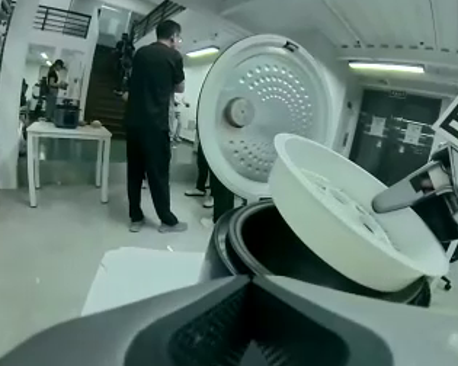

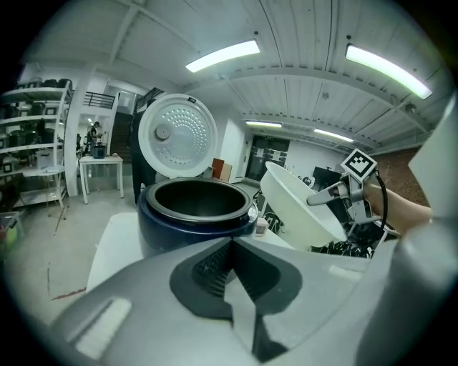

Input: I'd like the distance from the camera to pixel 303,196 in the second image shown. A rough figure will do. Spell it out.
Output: One foot.
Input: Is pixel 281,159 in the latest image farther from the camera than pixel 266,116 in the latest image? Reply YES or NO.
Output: YES.
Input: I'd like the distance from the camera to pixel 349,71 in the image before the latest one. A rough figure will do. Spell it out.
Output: Twelve feet.
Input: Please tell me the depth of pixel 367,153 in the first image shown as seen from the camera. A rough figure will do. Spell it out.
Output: Fifteen feet.
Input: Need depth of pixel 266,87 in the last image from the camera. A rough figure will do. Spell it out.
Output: Six feet.
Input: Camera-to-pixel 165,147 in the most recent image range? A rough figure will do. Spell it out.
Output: One foot.
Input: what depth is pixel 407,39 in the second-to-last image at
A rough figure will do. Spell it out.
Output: Seven feet.
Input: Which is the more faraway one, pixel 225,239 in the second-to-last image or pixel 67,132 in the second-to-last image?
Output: Pixel 67,132 in the second-to-last image.
